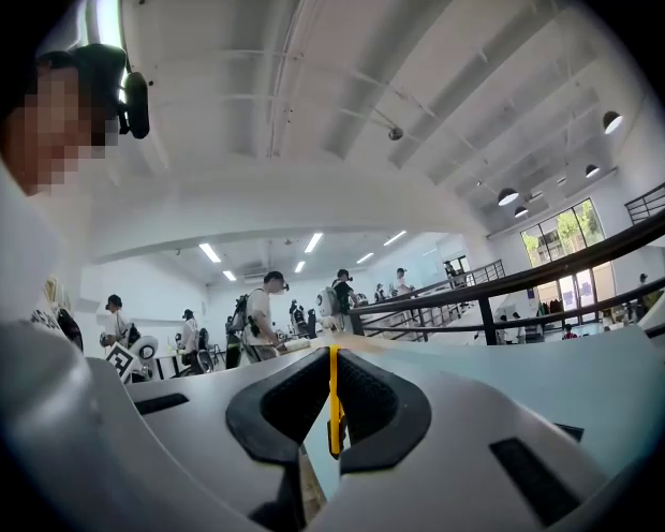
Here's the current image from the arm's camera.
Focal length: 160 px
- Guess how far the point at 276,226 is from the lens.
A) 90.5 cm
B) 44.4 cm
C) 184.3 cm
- C
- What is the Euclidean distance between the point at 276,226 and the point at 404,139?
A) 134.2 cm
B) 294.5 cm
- B
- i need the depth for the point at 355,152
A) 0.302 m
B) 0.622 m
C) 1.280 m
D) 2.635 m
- D
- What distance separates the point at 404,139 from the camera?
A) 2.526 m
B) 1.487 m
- A
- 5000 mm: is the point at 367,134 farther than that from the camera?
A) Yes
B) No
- B
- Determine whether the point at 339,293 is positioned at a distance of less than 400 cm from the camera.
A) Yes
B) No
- A
